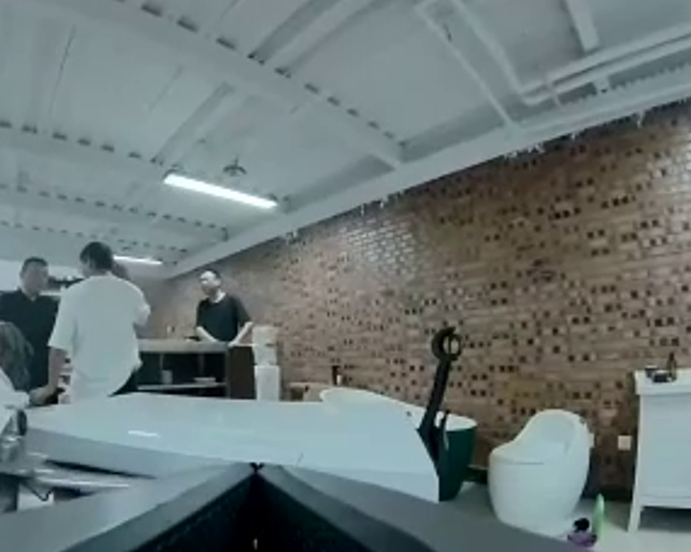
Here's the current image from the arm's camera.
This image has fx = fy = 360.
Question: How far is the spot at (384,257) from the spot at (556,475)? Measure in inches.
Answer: 86.0

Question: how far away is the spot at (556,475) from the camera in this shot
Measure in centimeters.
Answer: 182.1

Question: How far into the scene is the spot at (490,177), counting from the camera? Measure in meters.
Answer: 2.824

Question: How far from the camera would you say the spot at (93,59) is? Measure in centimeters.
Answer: 183.8

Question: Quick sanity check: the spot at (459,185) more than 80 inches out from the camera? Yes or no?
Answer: yes

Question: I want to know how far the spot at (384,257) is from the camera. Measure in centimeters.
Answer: 339.6

